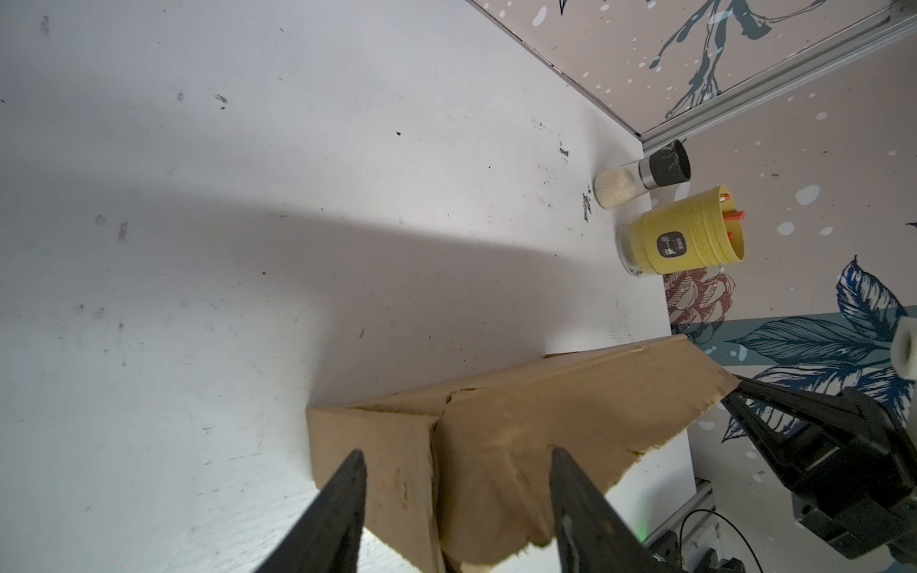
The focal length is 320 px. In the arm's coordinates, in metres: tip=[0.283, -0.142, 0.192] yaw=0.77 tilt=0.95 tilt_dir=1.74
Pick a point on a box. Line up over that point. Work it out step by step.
Box: pixel (437, 470)
Spot straight below the gripper: (295, 413)
Gap right in the image ≈ 0.014 m
Gap up in the image ≈ -0.008 m
Image right, in the arm's axes = (cos(yaw), sin(yaw)) = (cos(0.77), sin(0.77)) = (0.718, 0.696)
Image up, in the arm's axes = (-sin(yaw), cos(yaw)) = (-0.696, 0.718)
Move = gap right · image right + gap up · image up = 0.014 · (0.718, 0.696) + (-0.008) · (-0.696, 0.718) = (0.016, 0.004) m
New position = tip + move = (0.283, -0.142) + (0.016, 0.004) = (0.299, -0.138) m
Length of the move = √(0.016² + 0.004²) = 0.016 m
Lined up before moving (within 0.02 m)? 0.016 < 0.02, so yes
